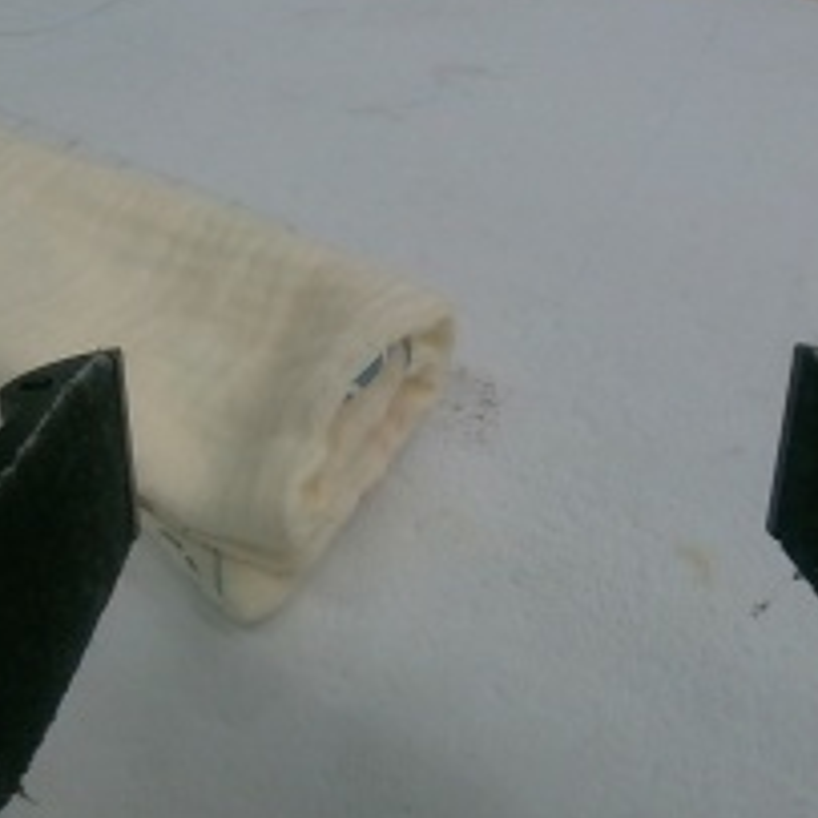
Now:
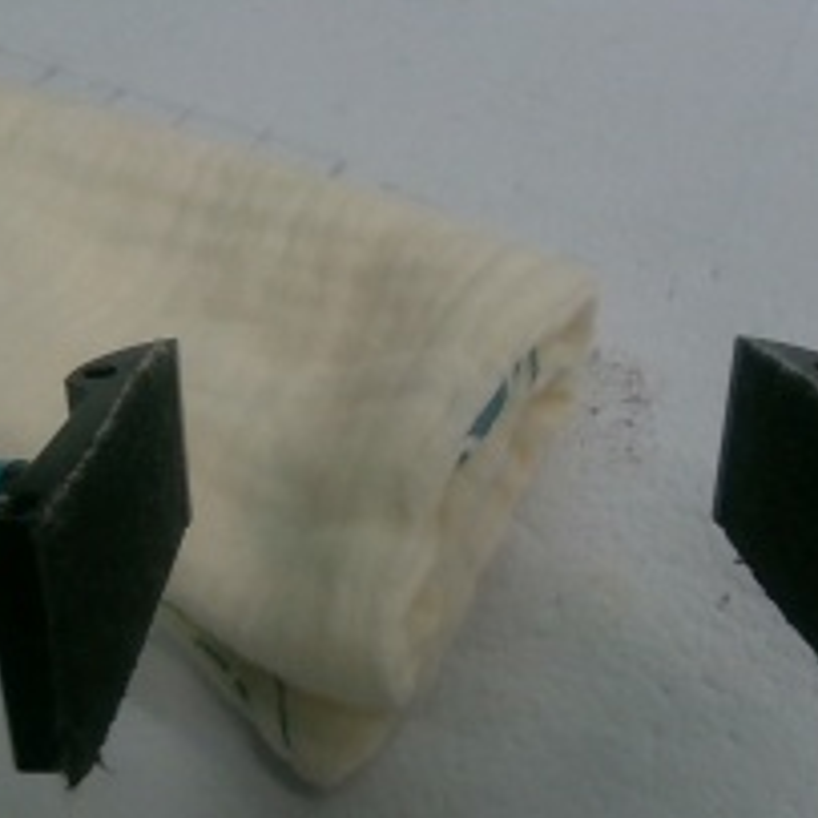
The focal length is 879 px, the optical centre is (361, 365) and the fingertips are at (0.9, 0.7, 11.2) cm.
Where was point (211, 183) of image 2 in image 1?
[197, 227]
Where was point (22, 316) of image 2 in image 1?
[52, 302]
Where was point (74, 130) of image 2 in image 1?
[99, 181]
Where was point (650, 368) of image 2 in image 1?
[501, 383]
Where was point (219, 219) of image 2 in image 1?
[201, 251]
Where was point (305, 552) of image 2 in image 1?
[241, 460]
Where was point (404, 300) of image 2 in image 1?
[325, 309]
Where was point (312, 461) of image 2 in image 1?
[250, 408]
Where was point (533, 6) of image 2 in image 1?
[448, 128]
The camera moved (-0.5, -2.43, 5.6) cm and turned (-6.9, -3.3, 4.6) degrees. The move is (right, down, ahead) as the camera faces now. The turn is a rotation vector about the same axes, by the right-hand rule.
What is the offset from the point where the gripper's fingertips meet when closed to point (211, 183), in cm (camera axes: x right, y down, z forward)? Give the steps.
Same point in image 1: (197, 227)
Lens distortion: small
Without the rotation = (197, 227) rotated by (6.9, 3.3, -4.6) degrees = (230, 130)
Disparity in y = 130 − 183 = -53 px
Pixels from centre = 130 − 365 = -235 px
Depth = (focal length × move down − pixels from centre × move ahead) / disparity = (879 × (-2.43) − (-235) × 5.6) / (-53) = (-2135.97 − (-1316)) / (-53) = -819.97 / (-53) = 15.5 cm
Right of the camera = (x − centre x) × depth / focal length = (211 − 361) × 15.5 / 879 = -2.6 cm
Down from the camera = (y − centre y) × depth / focal length = (183 − 365) × 15.5 / 879 = -3.2 cm
From the fingertips = (right, down, depth) − fingertips = (-2.6, -3.2, 15.5) − (0.9, 0.7, 11.2) = (-3.5, -3.9, 4.3) cm
If I closed now, would that point be between the fingertips? no
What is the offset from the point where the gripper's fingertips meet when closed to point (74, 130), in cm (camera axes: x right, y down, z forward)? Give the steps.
Same point in image 1: (99, 181)
Lens distortion: small
Without the rotation = (99, 181) rotated by (6.9, 3.3, -4.6) degrees = (128, 91)
Disparity in x = 128 − 74 = 54 px
Pixels from centre = 128 − 361 = -233 px
Depth = (focal length × move right − pixels from centre × move ahead) / disparity = (879 × (-0.5) − (-233) × 5.6) / 54 = (-439.5 − (-1304.8)) / 54 = 865.3 / 54 = 16.0 cm
Right of the camera = (x − centre x) × depth / focal length = (74 − 361) × 16.0 / 879 = -5.2 cm
Down from the camera = (y − centre y) × depth / focal length = (130 − 365) × 16.0 / 879 = -4.3 cm
From the fingertips = (right, down, depth) − fingertips = (-5.2, -4.3, 16.0) − (0.9, 0.7, 11.2) = (-6.1, -5.0, 4.8) cm
If I closed now, would that point be between the fingertips? no
